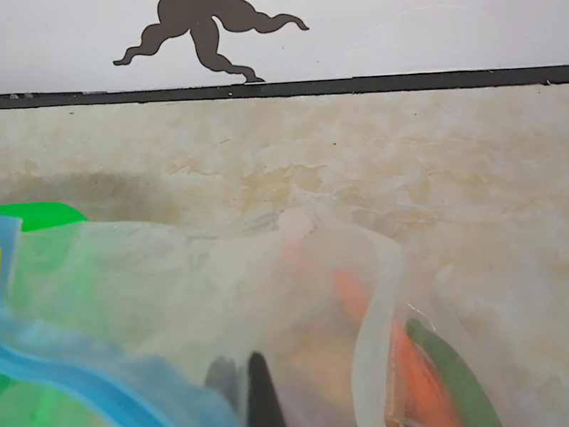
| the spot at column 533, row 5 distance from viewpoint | 0.45 m. |
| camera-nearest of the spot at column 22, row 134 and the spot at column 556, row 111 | The spot at column 556, row 111. |
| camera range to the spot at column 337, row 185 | 0.45 m. |
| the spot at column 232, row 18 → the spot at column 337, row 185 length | 0.21 m. |
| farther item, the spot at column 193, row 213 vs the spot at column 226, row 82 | The spot at column 226, row 82. |
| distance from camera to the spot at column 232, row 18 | 0.50 m. |
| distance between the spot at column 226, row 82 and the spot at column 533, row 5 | 0.33 m. |
